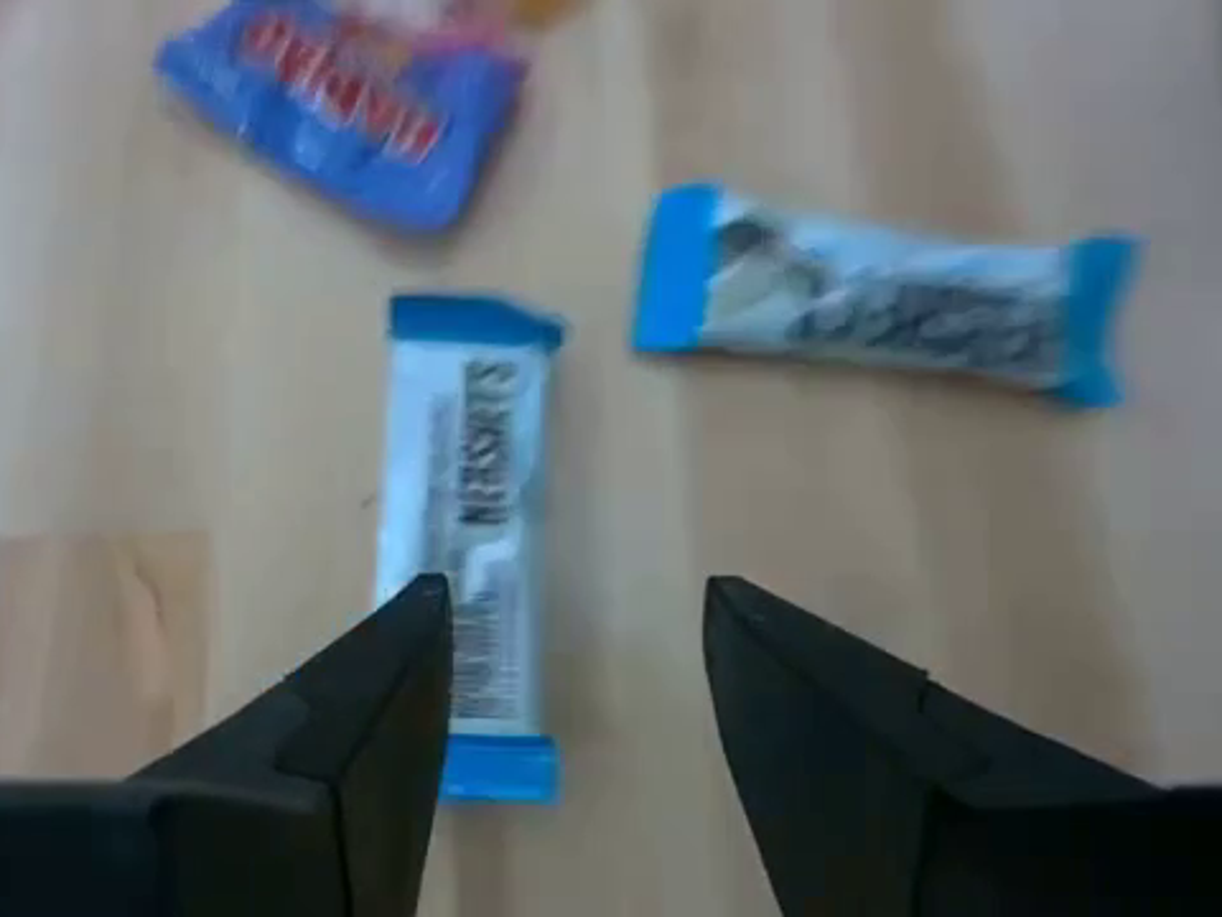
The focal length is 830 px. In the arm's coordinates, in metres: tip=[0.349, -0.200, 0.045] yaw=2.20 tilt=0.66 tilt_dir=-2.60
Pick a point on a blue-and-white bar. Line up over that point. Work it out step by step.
Blue-and-white bar: at (474, 548)
Spot straight below the gripper: (549, 641)
Gap right in the image ≈ -0.014 m
Gap up in the image ≈ 0.015 m
Image right, in the arm's axes = (cos(yaw), sin(yaw)) = (cos(2.20), sin(2.20)) = (-0.589, 0.808)
Image up, in the arm's axes = (-sin(yaw), cos(yaw)) = (-0.808, -0.589)
Move = gap right × image right + gap up × image up = -0.014 × (-0.589, 0.808) + 0.015 × (-0.808, -0.589) = (-0.004, -0.020) m
New position = tip + move = (0.349, -0.200) + (-0.004, -0.020) = (0.345, -0.220) m
Length of the move = √((-0.004)² + (-0.020)²) = 0.02040 m
Already lined up (within 0.02 m)? 0.02040 ≥ 0.02, so no
